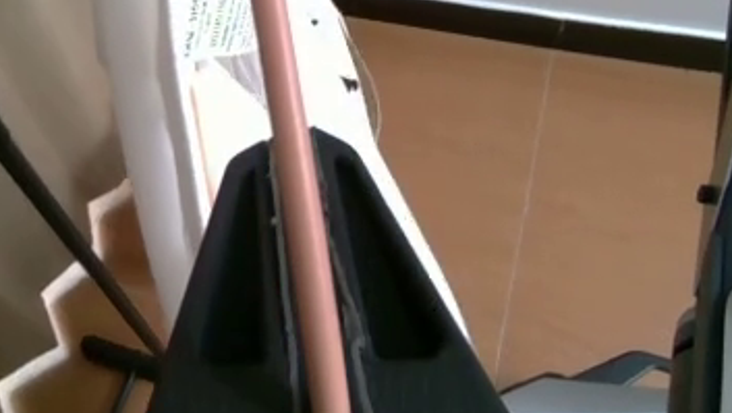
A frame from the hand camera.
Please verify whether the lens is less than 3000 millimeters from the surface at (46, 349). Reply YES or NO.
YES.

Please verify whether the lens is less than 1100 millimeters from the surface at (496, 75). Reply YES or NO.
NO.

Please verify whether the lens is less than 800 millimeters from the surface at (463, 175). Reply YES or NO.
NO.

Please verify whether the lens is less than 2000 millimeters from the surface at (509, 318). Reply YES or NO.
YES.

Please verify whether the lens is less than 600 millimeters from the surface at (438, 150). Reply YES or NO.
NO.

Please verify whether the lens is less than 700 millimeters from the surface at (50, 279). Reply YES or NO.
NO.

